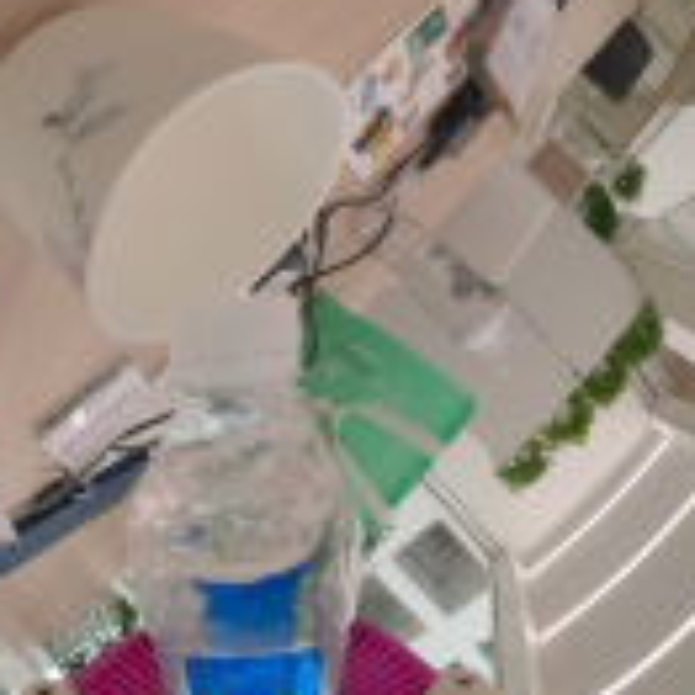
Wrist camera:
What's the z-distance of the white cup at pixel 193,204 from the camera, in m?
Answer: 0.14
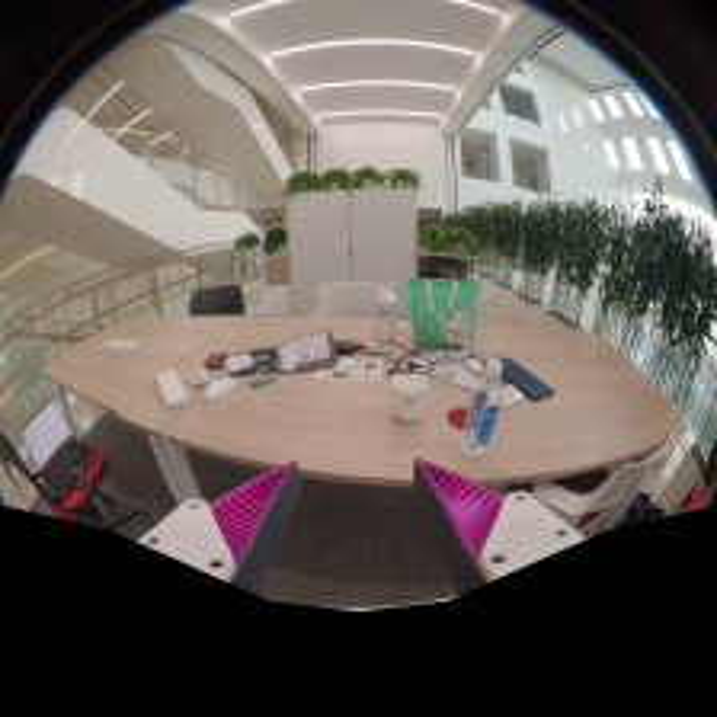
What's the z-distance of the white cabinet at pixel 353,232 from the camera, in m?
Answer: 3.09
